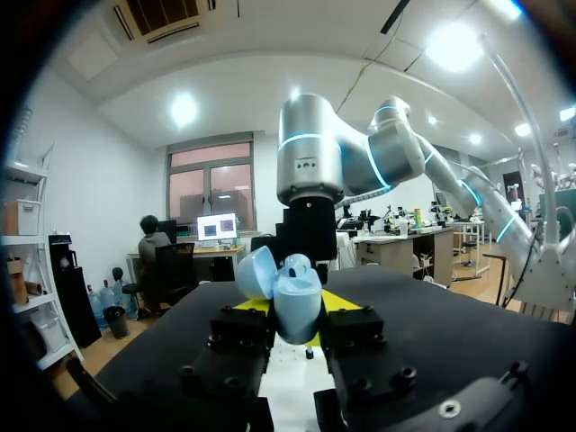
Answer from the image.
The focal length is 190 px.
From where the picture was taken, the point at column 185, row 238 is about 8 ft away.
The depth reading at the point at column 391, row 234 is 5 ft.
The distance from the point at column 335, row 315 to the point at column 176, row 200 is 11 ft.
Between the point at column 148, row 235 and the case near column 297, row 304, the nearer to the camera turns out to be the case near column 297, row 304.
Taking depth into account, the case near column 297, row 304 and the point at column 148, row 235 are 7 ft apart.
